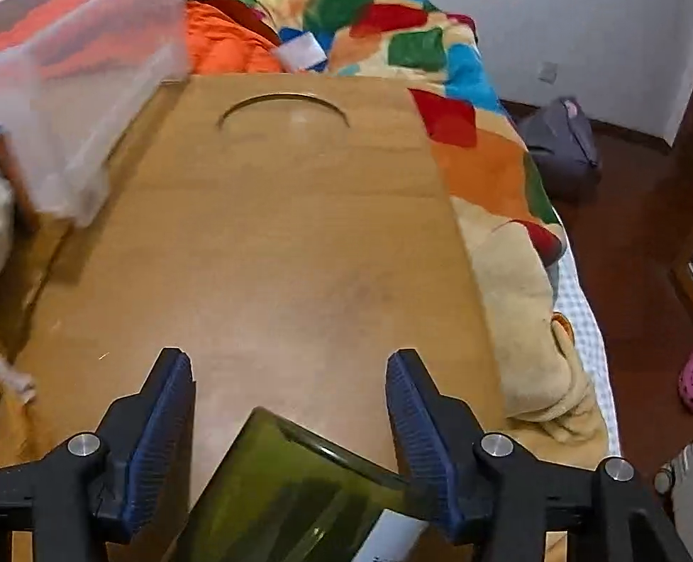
Prompt: Hey, which is nearer the camera, the surface at column 452, row 501 or the surface at column 125, row 273?
Response: The surface at column 452, row 501

Prompt: Estimate the distance from the camera to the surface at column 179, row 346.
Response: About 12.9 centimetres

Prompt: farther from camera: the surface at column 581, row 125 or the surface at column 311, row 388?
Response: The surface at column 581, row 125

Prompt: Depth to the surface at column 506, row 301, please.
Response: About 29.3 centimetres

Prompt: How far away from the viewer does the surface at column 592, row 19 sit?
Response: About 145.7 centimetres

Prompt: The surface at column 452, row 501 from the surface at column 581, row 125, distance?
Response: About 158.6 centimetres

